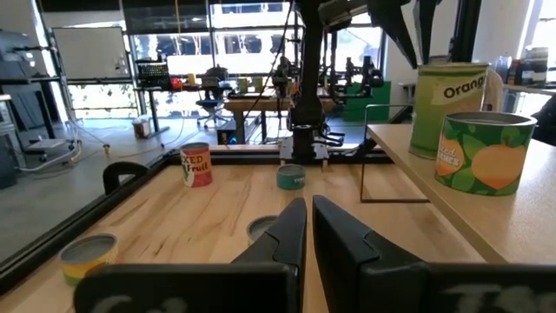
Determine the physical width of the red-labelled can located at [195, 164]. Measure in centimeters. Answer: 6.2
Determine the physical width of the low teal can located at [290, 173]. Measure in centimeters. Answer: 5.9
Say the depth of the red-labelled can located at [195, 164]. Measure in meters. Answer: 0.609
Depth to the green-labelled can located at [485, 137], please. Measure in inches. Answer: 8.4
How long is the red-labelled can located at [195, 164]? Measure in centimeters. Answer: 9.8
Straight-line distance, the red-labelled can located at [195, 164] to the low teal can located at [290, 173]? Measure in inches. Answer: 8.1
